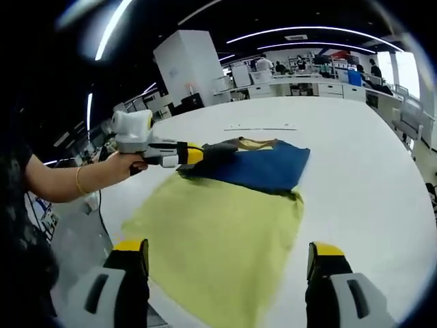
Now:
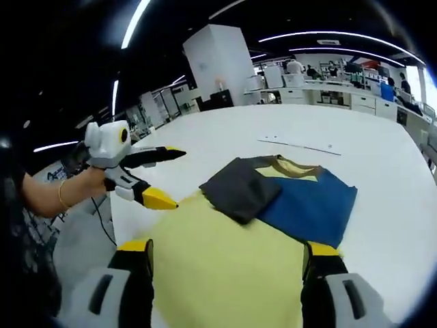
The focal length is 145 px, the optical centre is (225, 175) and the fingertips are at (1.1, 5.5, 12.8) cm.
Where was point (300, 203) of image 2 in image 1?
[258, 165]
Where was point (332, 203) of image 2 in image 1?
[285, 161]
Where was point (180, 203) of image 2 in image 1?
[160, 186]
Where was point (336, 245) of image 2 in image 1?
[291, 187]
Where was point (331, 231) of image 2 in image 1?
[285, 180]
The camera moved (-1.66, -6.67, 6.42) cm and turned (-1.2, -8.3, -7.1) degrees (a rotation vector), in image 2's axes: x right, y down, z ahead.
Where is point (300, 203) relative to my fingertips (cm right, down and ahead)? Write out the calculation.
Match in image 1: (258, 165)
Lens distortion: too large to triangulate
Depth by eye ≈ 23.4 cm
Right of the camera ≈ 13.7 cm
Down from the camera ≈ 5.2 cm
From the fingertips = (right, down, depth) − fingertips = (13.7, 5.2, 23.4) − (1.1, 5.5, 12.8) = (12.6, -0.3, 10.6) cm
Would the fingertips close on that exact spot? no
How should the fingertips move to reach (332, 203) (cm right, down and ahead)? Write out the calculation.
Match in image 1: (285, 161)
Lens distortion: too large to triangulate
Depth by eye ≈ 20.6 cm
Right of the camera ≈ 19.4 cm
Down from the camera ≈ 5.1 cm
From the fingertips = (right, down, depth) − fingertips = (19.4, 5.1, 20.6) − (1.1, 5.5, 12.8) = (18.3, -0.4, 7.8) cm
Would the fingertips close on that exact spot? no
